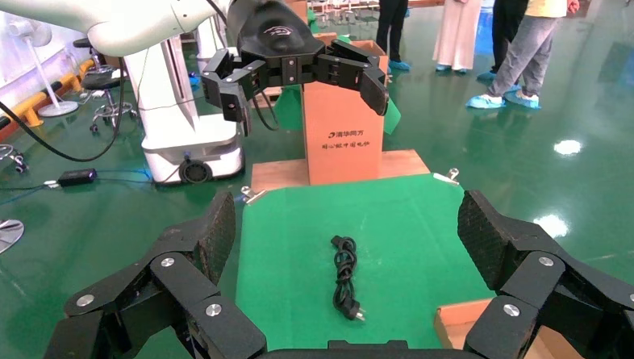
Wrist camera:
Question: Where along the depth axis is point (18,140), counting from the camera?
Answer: Point (18,140) has a depth from the camera of 3.01 m.

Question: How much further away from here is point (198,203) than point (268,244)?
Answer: Relative to point (268,244), point (198,203) is further back by 1.29 m.

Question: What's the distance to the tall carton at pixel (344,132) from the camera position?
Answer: From where the picture was taken, the tall carton at pixel (344,132) is about 2.01 m away.

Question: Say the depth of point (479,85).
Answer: The range from the camera to point (479,85) is 3.55 m.

